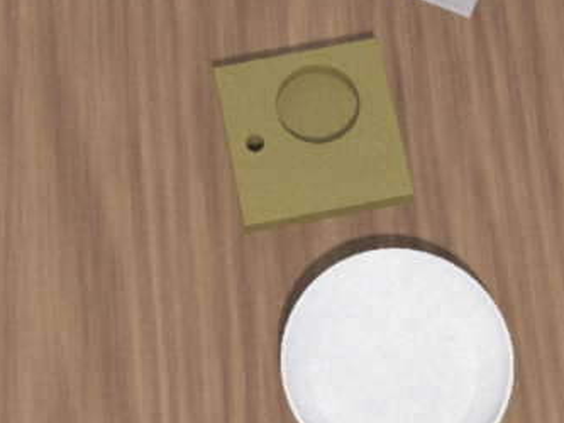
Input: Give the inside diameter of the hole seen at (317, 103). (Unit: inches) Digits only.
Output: 1.2
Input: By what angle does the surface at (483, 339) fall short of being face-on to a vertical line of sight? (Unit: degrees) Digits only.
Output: 47
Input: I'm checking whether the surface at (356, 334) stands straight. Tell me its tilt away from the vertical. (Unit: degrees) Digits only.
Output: 90
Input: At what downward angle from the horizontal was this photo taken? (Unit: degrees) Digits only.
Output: 73
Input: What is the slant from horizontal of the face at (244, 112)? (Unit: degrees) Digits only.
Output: 0
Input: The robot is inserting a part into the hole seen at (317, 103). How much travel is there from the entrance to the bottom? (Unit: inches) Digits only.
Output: 0.3
